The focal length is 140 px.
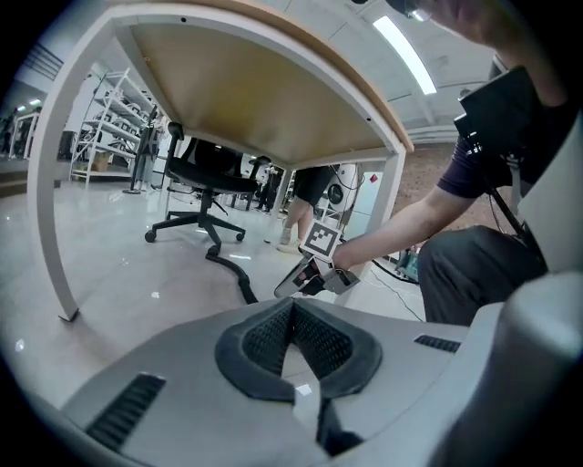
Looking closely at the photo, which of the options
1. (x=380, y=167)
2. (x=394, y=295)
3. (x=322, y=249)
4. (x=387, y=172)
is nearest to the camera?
(x=322, y=249)

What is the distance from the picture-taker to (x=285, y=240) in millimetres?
1244

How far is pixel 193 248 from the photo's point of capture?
705 millimetres

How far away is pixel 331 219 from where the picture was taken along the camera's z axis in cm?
287.5

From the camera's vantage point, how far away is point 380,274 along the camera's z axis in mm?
1262

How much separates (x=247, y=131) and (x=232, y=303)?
2.815 ft

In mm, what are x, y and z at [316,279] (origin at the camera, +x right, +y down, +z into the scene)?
(53, 100, 277)

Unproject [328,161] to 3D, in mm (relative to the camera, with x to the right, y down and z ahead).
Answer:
(209, -395, 715)

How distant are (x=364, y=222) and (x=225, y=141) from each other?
2260 millimetres

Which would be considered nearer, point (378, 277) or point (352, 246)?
point (352, 246)

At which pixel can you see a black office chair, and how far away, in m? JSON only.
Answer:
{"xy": [205, 173], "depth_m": 0.590}

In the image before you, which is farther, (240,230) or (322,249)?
(240,230)

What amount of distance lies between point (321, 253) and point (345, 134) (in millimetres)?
490

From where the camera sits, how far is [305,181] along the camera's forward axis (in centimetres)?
93.1

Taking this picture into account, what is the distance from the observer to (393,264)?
2048 mm

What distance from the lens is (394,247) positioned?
251 mm

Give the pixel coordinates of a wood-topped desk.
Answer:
(245, 99)

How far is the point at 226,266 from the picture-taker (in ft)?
2.164

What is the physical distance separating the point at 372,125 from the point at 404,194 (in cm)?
290.5
